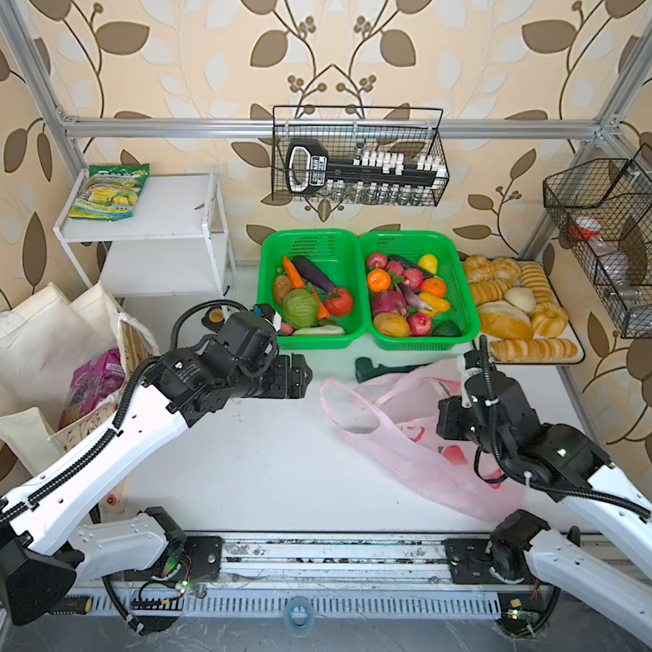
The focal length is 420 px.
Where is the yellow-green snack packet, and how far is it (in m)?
(109, 194), 0.855 m
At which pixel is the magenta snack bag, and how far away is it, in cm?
(87, 386), 84.1 cm
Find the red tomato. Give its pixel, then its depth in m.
(338, 303), 1.043 m
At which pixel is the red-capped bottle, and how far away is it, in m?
(585, 228), 0.822 m
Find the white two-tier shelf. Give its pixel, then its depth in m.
(175, 240), 0.825 m
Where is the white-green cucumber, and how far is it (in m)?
(326, 330), 1.023 m
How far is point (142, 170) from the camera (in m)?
0.920
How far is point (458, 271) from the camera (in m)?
1.140
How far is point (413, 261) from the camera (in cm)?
118.6
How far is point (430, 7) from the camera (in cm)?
76.8
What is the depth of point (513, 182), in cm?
105.0
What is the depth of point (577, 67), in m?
0.850
